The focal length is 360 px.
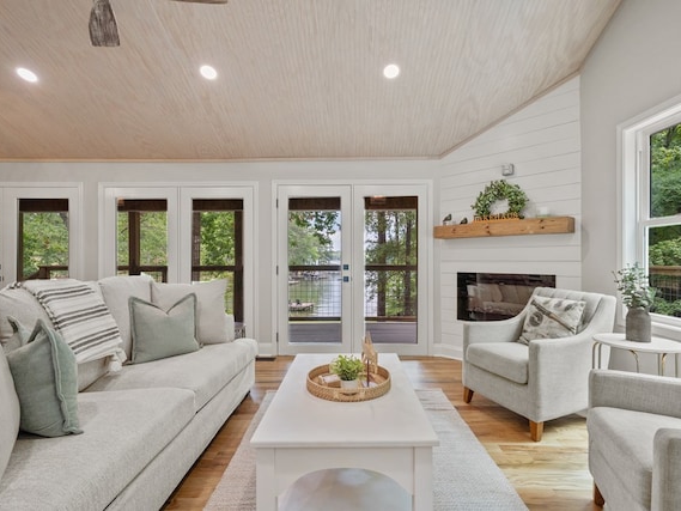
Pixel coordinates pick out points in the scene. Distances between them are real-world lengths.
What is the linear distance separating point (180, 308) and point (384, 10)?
256 cm

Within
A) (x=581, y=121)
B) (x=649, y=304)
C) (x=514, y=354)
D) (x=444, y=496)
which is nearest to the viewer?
(x=444, y=496)

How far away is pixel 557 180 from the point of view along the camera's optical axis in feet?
10.2

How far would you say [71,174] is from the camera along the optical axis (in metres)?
4.38

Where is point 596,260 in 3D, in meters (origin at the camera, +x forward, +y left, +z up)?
(2.80, -2.06, -0.04)

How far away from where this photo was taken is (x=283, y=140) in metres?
3.91

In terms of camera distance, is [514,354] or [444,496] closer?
[444,496]

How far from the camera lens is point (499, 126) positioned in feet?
11.6

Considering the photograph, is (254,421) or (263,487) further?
(254,421)

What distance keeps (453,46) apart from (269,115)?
1.78 m

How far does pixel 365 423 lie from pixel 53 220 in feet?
15.5

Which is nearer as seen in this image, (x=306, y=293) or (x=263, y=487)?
(x=263, y=487)

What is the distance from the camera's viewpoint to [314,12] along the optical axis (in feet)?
8.54

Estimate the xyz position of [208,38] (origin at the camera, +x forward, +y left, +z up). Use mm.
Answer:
(2822, 1012, 1675)

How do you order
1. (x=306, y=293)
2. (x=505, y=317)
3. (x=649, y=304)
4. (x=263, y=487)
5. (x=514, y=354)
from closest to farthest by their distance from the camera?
(x=263, y=487)
(x=649, y=304)
(x=514, y=354)
(x=505, y=317)
(x=306, y=293)

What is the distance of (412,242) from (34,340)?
3.42 meters

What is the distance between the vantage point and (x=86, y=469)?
1183 millimetres

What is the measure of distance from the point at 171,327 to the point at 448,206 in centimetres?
301

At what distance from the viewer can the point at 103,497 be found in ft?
3.94

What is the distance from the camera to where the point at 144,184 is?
170 inches

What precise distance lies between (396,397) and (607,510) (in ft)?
3.16

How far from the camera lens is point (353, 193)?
4161 mm

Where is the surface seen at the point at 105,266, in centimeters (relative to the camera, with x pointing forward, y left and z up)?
(436, 276, -13)
